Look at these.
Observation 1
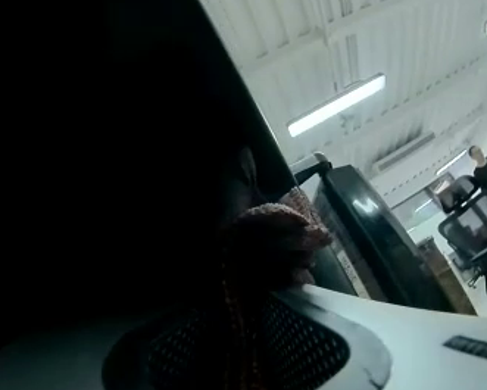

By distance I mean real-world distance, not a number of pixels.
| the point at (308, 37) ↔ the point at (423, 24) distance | 1.56 m |
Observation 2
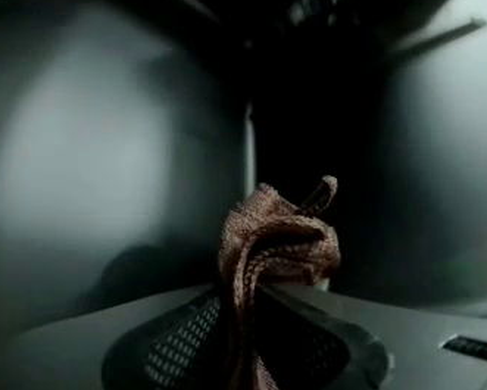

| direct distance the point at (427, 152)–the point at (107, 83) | 0.26 m |
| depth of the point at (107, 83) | 0.15 m |
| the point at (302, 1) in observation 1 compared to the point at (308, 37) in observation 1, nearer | The point at (302, 1) in observation 1 |
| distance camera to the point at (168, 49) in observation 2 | 0.19 m |
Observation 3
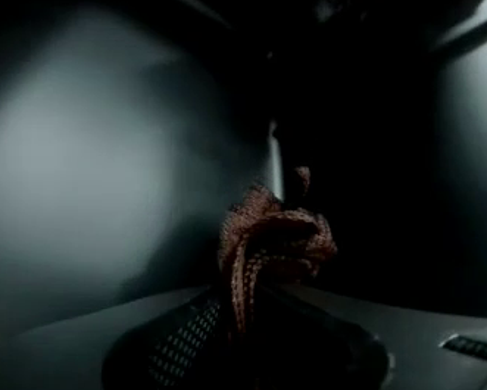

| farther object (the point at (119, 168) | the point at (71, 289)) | The point at (119, 168) |
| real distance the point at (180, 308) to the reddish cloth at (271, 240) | 0.05 m |
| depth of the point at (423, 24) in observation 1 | 1.69 m |
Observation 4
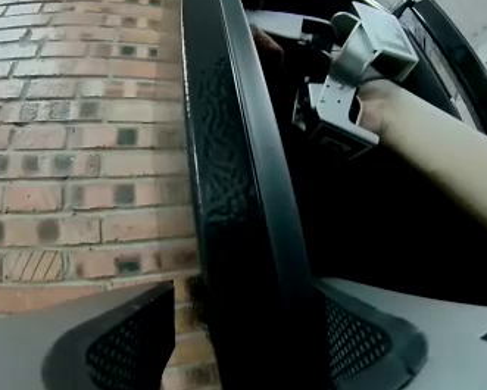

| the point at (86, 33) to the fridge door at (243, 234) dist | 0.64 m |
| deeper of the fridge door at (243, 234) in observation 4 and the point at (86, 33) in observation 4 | The point at (86, 33) in observation 4 |
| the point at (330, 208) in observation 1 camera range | 0.21 m |
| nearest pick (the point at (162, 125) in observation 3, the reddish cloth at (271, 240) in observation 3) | The reddish cloth at (271, 240) in observation 3 |
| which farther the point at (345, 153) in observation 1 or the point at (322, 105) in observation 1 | The point at (345, 153) in observation 1 |
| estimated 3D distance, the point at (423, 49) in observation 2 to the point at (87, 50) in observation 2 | 0.29 m |
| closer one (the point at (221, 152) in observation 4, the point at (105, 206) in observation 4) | The point at (221, 152) in observation 4 |
